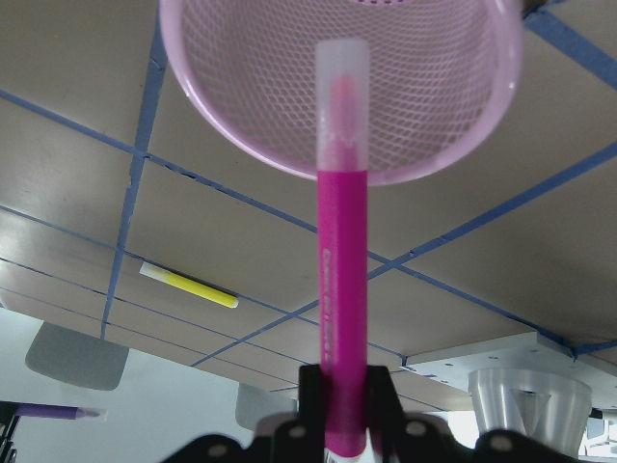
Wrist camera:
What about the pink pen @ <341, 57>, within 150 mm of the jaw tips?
Yes.
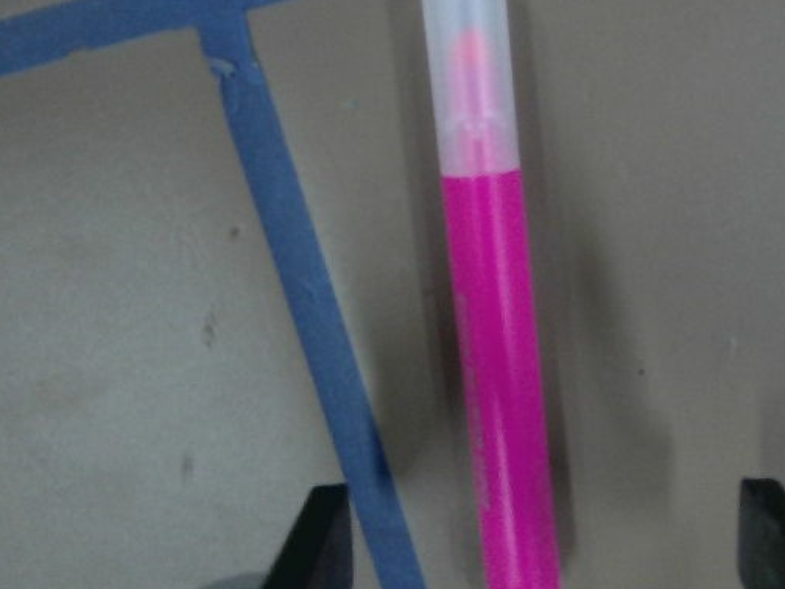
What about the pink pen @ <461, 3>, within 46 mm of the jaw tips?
No.
